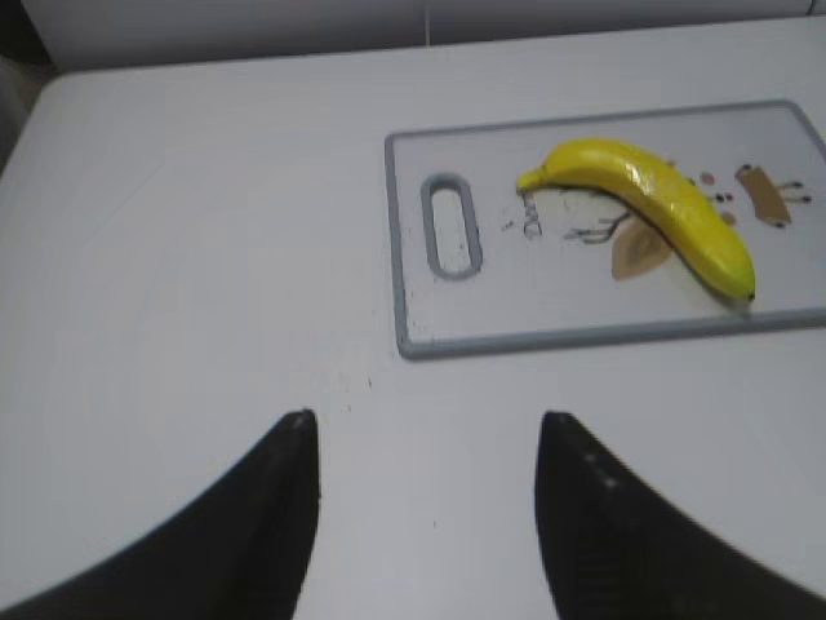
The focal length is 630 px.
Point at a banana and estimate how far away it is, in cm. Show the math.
Pixel: (614, 167)
Edges: (550, 155), (750, 256)
Apparent size = √((750 − 550)² + (256 − 155)²) = 224 px
Actual size ≈ 16.2 cm
Depth = focal length × actual size / apparent size = 630 × 16.2 / 224 = 45.6 cm
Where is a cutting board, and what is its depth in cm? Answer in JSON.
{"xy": [497, 271], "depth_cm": 46.8}
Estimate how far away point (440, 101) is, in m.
0.60
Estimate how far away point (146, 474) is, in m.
0.40
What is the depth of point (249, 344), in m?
0.45
